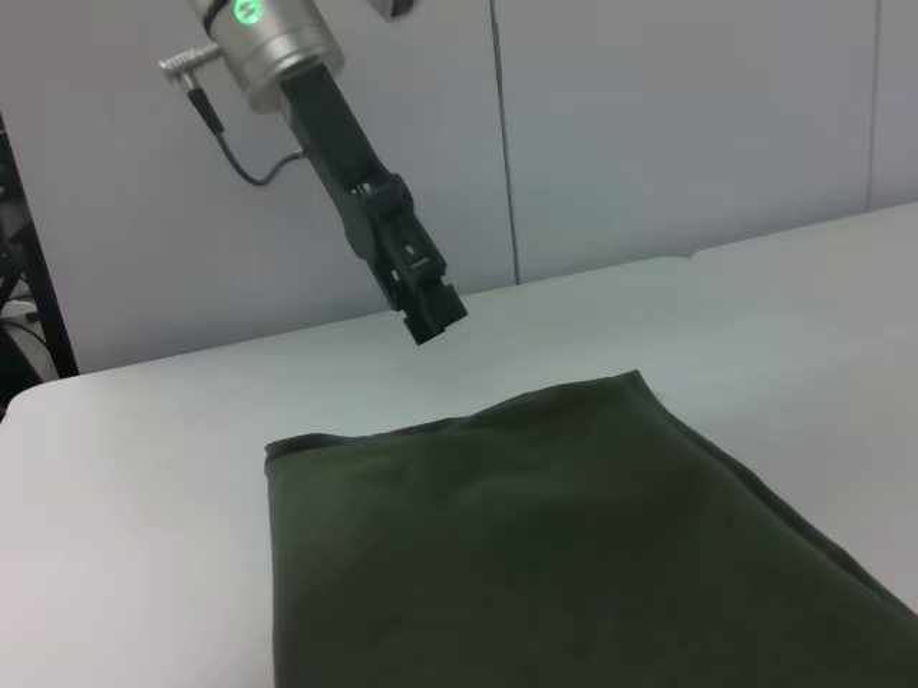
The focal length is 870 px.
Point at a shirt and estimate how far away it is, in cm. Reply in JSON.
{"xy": [545, 545], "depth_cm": 39.5}
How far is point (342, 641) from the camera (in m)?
0.350
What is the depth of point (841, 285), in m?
0.702
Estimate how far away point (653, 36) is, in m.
0.794
